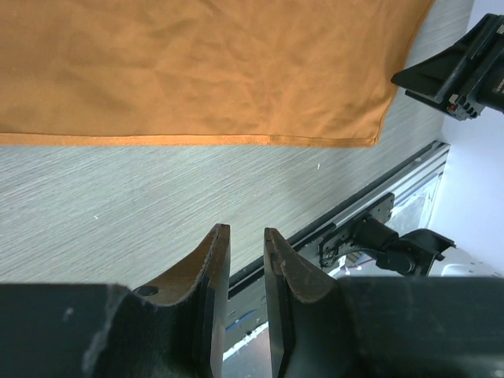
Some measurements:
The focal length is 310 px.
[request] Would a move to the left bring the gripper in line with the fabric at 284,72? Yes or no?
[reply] no
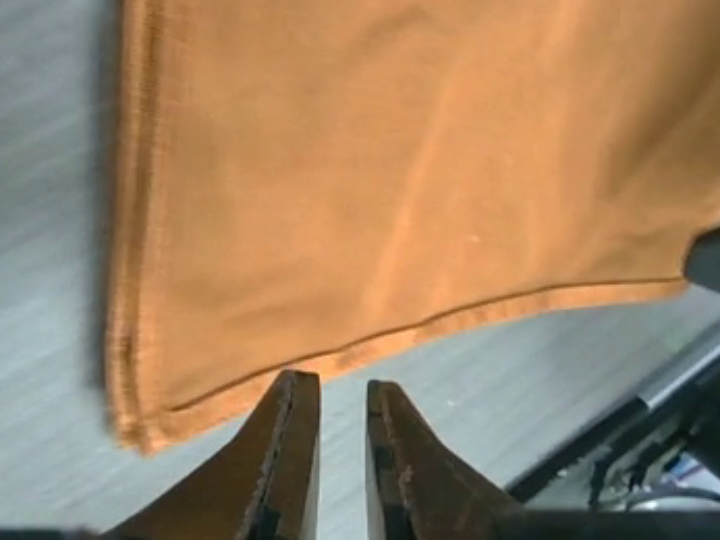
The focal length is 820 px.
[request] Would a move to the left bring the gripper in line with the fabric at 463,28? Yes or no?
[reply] no
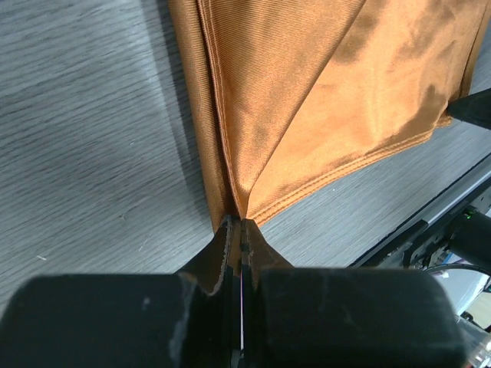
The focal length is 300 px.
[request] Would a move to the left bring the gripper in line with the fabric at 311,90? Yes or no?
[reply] no
